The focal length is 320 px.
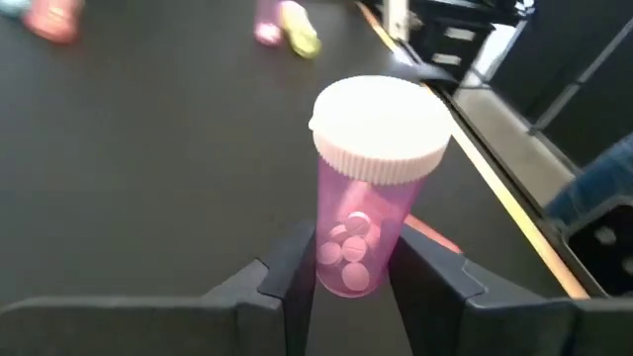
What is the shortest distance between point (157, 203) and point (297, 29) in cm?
22.4

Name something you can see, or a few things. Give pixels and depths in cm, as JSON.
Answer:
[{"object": "pink bottle", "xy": [371, 189], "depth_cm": 6.4}]

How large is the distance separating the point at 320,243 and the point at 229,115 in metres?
0.178

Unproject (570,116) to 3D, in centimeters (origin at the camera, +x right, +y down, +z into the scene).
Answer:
(140.2, -36.2, 176.5)

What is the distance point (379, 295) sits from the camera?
0.539ft

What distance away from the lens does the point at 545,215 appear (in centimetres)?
23.0

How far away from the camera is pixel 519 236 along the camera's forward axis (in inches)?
8.51

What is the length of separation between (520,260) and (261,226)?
0.536 feet

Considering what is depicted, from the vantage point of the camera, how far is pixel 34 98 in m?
0.208

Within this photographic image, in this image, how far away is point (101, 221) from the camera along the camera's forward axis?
0.522 feet

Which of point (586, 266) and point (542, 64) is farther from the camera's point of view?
point (542, 64)

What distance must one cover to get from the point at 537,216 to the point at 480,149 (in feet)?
0.237

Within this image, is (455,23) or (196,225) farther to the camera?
(455,23)

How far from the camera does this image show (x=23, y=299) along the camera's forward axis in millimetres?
129

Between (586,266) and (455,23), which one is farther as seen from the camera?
(455,23)

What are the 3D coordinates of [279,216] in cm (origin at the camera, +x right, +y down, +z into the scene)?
(-2.3, 2.0, 18.5)

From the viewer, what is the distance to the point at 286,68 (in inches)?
12.06

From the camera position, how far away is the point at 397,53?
0.386 m
